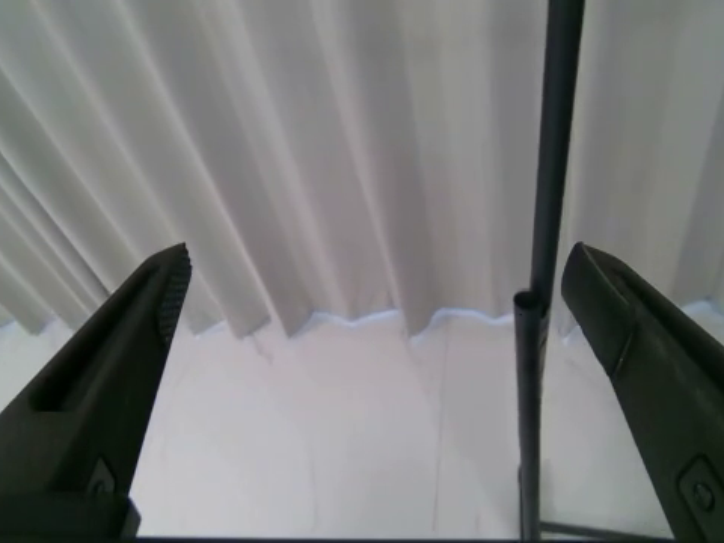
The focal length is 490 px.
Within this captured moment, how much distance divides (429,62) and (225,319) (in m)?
0.89

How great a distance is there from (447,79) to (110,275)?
40.61 inches

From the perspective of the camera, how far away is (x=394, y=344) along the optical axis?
1.35 m

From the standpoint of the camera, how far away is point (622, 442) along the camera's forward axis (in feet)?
3.52

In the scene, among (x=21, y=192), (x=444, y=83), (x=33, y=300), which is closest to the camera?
(x=444, y=83)

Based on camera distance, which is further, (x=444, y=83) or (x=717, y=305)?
(x=717, y=305)

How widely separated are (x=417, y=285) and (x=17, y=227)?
1.09 metres

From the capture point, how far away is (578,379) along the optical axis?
1200mm

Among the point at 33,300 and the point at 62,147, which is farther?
the point at 33,300

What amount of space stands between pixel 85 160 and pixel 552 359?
123.2cm

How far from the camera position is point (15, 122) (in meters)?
1.06

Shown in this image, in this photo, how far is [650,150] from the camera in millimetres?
990

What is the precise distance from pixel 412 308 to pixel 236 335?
0.54 m

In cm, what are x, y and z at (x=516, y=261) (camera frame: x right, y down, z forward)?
(38.2, -2.4, 123.0)

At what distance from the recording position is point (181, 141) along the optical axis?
1.08 m

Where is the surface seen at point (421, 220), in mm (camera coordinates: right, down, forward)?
(144, -122, 1197)

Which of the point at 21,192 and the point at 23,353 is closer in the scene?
the point at 21,192

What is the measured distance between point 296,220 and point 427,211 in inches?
12.76

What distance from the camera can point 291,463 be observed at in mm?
1162

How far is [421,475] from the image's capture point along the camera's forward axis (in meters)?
1.08

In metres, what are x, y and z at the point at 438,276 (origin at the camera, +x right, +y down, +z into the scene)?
(0.202, 0.015, 1.317)

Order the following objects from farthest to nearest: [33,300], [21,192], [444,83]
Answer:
[33,300] → [21,192] → [444,83]

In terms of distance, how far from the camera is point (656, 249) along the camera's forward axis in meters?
1.13
